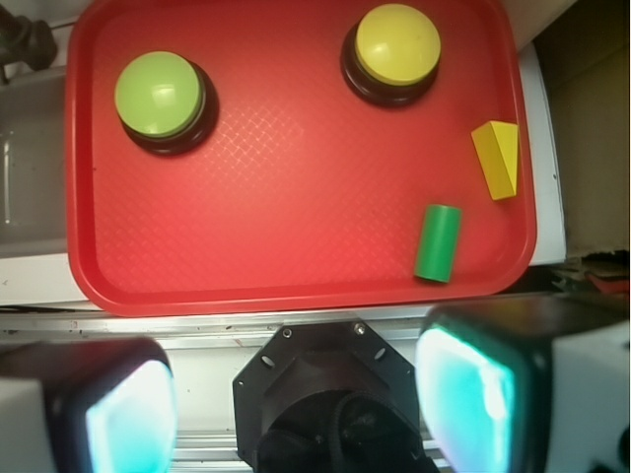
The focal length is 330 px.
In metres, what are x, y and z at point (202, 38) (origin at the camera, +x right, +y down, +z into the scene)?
(-0.095, -0.198, 0.307)

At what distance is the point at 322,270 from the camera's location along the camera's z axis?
299 millimetres

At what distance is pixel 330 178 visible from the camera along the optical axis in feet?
1.00

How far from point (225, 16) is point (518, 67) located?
0.29 metres

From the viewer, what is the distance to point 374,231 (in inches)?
11.85

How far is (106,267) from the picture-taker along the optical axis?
301 millimetres

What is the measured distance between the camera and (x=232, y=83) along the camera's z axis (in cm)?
30.6

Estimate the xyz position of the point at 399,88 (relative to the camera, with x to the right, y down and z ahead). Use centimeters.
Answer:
(8.9, -13.7, 28.5)

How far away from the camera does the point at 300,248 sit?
30.1 cm

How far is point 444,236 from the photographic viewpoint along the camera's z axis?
0.916ft

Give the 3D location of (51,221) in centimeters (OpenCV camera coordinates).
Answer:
(-25.4, -2.1, 31.8)

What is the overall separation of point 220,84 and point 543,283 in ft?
1.22

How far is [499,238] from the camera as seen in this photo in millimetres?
300

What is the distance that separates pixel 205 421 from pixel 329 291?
0.18 metres

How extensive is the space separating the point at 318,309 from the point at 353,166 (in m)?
0.14

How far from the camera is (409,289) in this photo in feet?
0.94

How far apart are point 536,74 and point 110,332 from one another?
50.3 cm

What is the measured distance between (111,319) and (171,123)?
196 mm
